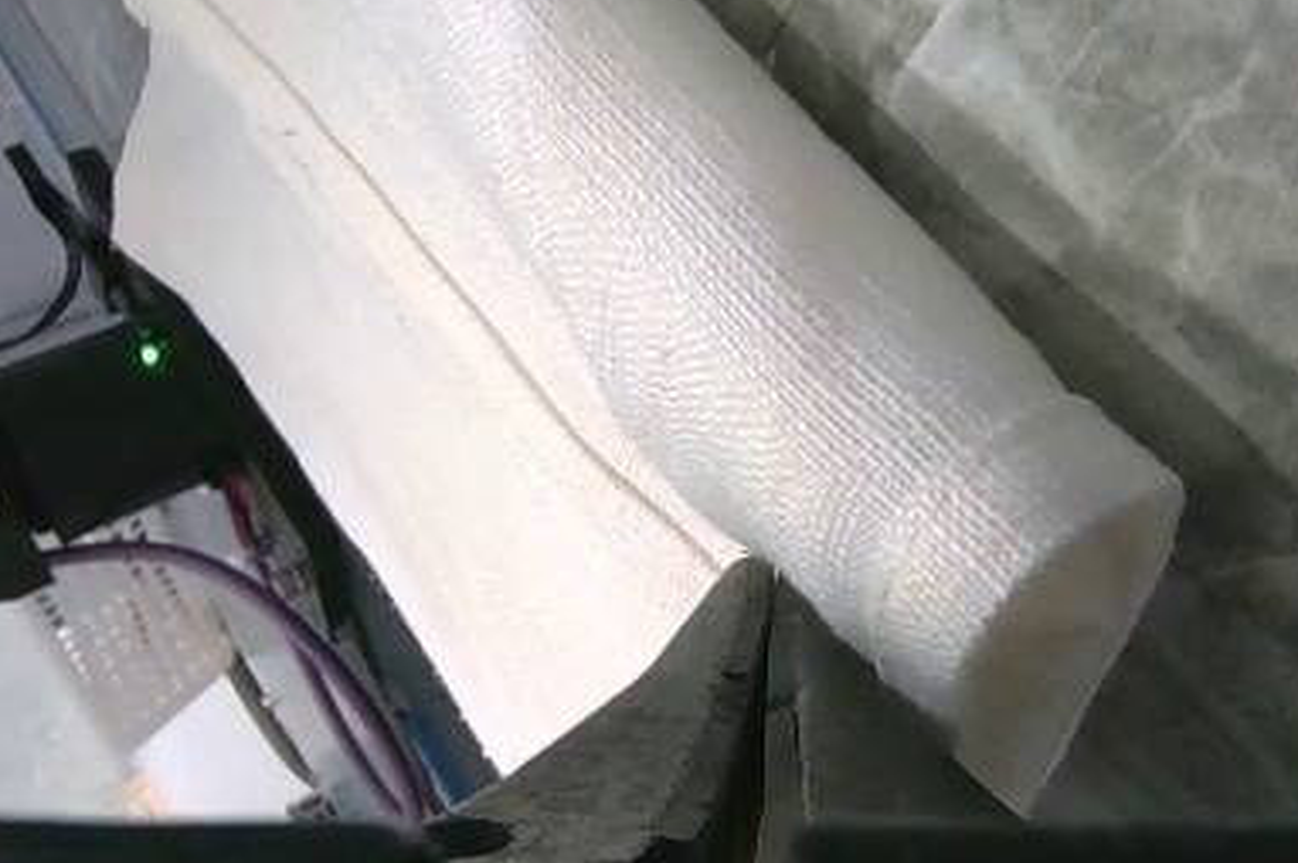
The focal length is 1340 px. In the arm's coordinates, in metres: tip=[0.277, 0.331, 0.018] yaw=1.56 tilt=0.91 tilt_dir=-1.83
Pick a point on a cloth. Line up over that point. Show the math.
Cloth: pixel (579, 317)
Going straight down, the gripper lands at: (822, 569)
Gap right in the picture ≈ -0.014 m
Gap up in the picture ≈ 0.035 m
Picture right, in the arm's axes = (cos(yaw), sin(yaw)) = (cos(1.56), sin(1.56)) = (0.011, 1.000)
Picture up, in the arm's axes = (-sin(yaw), cos(yaw)) = (-1.000, 0.011)
Move = gap right × picture right + gap up × picture up = -0.014 × (0.011, 1.000) + 0.035 × (-1.000, 0.011) = (-0.035, -0.014) m
Target = tip + move = (0.277, 0.331) + (-0.035, -0.014) = (0.242, 0.317) m
Distance to move = √((-0.035)² + (-0.014)²) = 0.038 m
Lined up already (within 0.02 m)? 0.038 ≥ 0.02, so no
